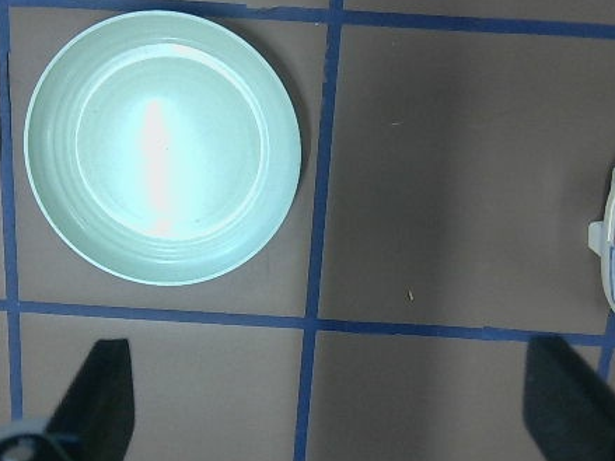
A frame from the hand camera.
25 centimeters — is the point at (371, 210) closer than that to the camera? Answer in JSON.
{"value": false}

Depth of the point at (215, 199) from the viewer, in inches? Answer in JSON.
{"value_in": 19.2}

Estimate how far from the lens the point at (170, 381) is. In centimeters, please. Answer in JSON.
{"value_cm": 52.6}

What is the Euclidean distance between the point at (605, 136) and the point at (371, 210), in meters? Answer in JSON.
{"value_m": 0.181}

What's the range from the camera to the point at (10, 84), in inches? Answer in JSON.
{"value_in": 18.4}

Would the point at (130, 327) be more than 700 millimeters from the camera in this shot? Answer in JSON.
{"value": false}

